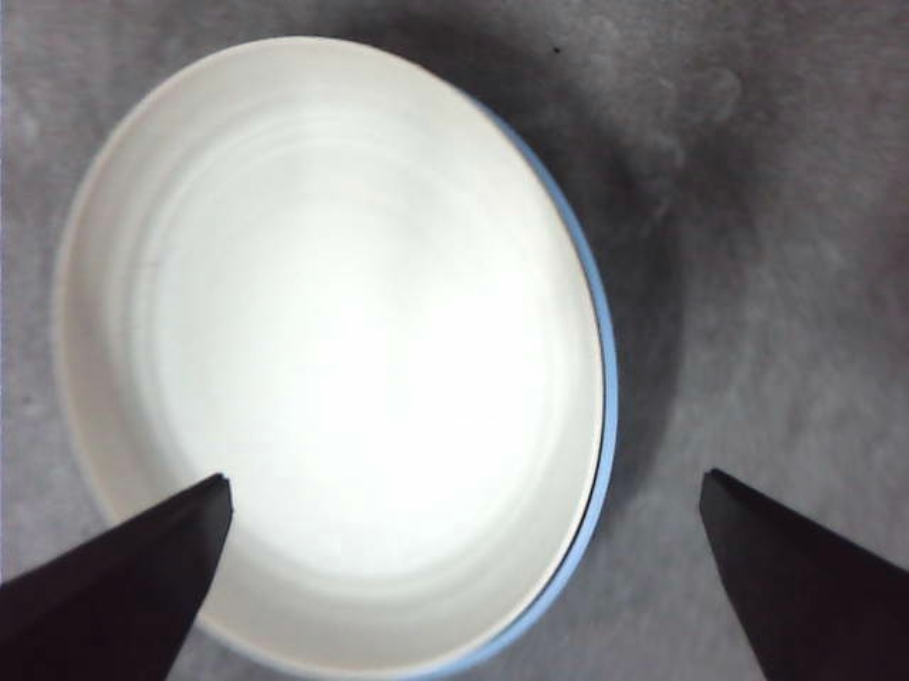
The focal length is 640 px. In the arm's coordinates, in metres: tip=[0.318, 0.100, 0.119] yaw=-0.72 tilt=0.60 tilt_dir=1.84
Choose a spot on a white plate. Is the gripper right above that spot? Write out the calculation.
White plate: pixel (327, 304)
Spot straight below the gripper: (580, 436)
Offset right in the image ≈ -0.100 m
Offset up in the image ≈ 0.036 m
Image right, in the arm's axes = (cos(yaw), sin(yaw)) = (cos(-0.72), sin(-0.72)) = (0.752, -0.659)
Image up, in the arm's axes = (-sin(yaw), cos(yaw)) = (0.659, 0.752)
Move = offset right × image right + offset up × image up = -0.100 × (0.752, -0.659) + 0.036 × (0.659, 0.752) = (-0.051, 0.093) m
Target = tip + move = (0.318, 0.100) + (-0.051, 0.093) = (0.267, 0.193) m
Length of the move = √((-0.051)² + 0.093²) = 0.106 m
Lined up (within 0.02 m)? 0.106 ≥ 0.02, so no
